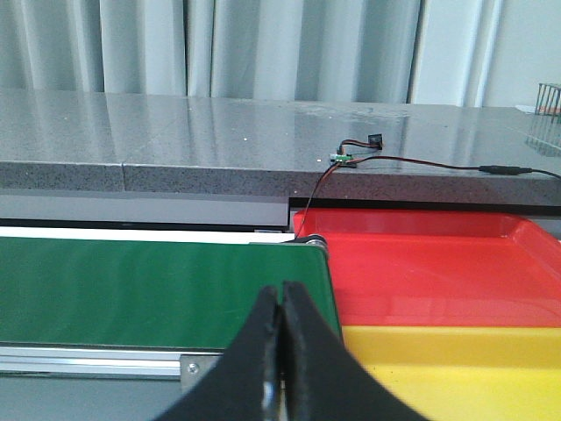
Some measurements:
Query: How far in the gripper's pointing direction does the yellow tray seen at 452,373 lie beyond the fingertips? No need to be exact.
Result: 19 cm
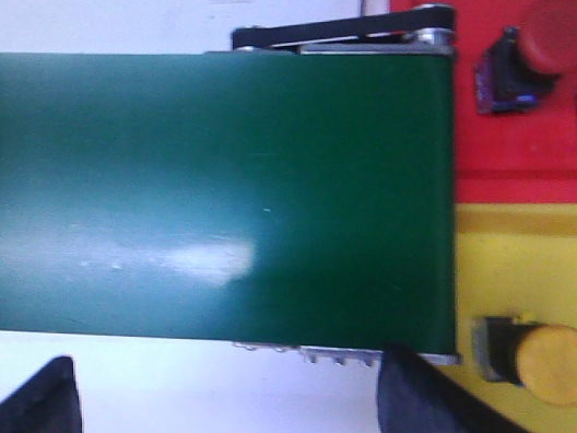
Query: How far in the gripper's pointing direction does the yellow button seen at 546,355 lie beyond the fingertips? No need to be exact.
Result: 12 cm
